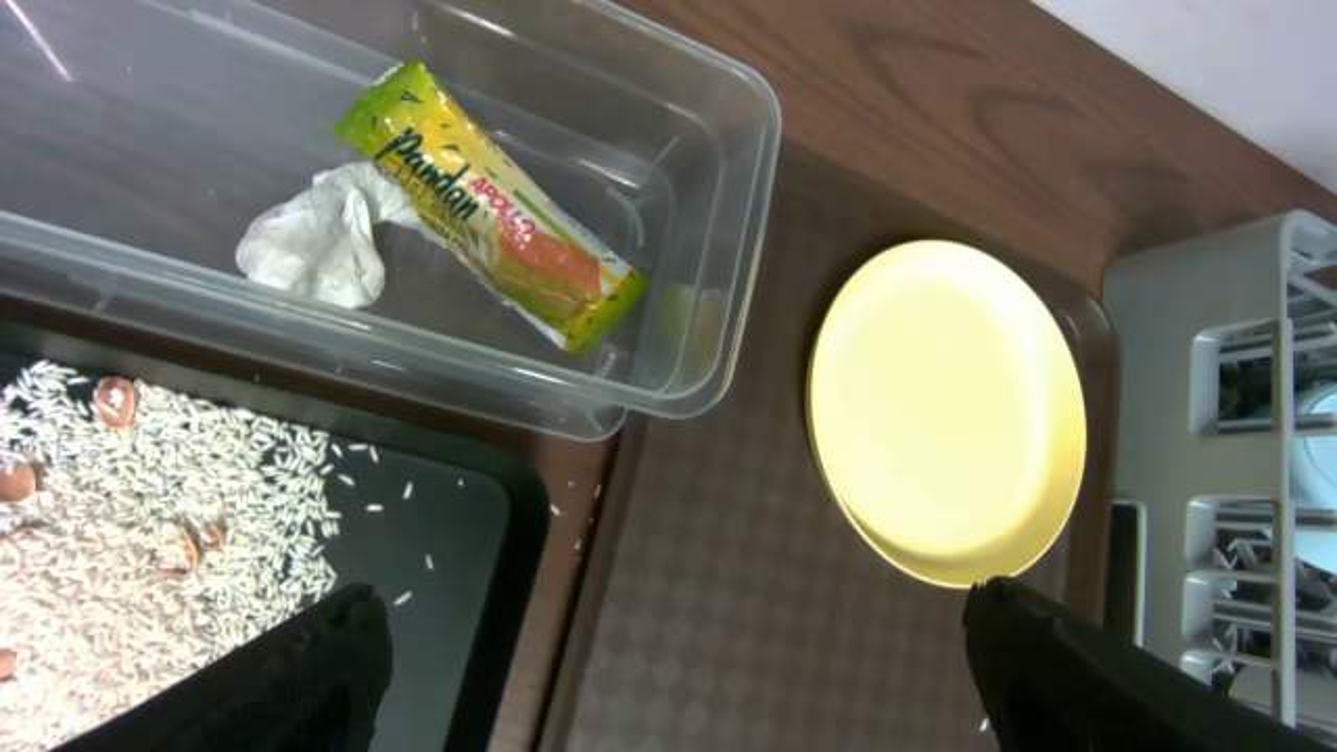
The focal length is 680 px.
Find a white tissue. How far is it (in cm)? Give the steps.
Location: (308, 253)
Endpoints: (288, 202), (383, 281)
Apparent size = √((383 − 288)² + (281 − 202)²) = 124 px
Physical size ≈ 4.4 cm
Distance = focal length × physical size ÷ apparent size = 680 × 4.4 ÷ 124 = 24.1 cm
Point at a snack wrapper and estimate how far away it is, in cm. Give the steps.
Location: (535, 257)
Endpoints: (368, 93), (611, 326)
Apparent size = √((611 − 368)² + (326 − 93)²) = 337 px
Physical size ≈ 13.3 cm
Distance = focal length × physical size ÷ apparent size = 680 × 13.3 ÷ 337 = 26.8 cm
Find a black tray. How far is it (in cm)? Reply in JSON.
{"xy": [475, 521], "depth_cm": 28.8}
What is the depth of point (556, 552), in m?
0.30
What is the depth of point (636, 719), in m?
0.30
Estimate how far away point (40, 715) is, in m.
0.23
